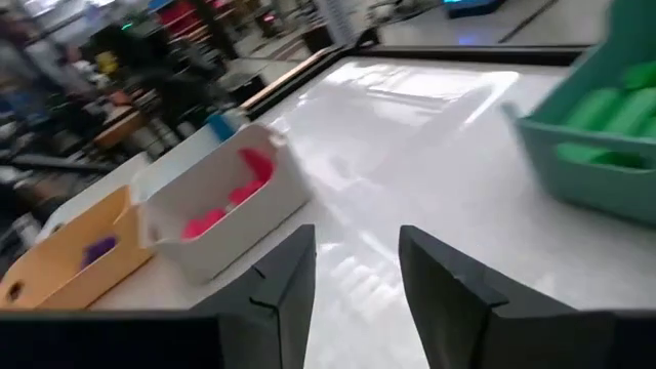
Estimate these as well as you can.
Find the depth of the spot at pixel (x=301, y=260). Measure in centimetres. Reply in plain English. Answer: Approximately 8 cm.
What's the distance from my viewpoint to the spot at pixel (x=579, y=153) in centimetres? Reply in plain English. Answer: It's 23 cm away.
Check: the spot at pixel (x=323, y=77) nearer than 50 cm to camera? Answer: No.
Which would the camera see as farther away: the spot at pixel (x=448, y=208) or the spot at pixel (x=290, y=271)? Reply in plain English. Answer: I'd go with the spot at pixel (x=448, y=208).
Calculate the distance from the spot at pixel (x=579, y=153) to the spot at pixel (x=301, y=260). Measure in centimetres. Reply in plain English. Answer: 23 cm
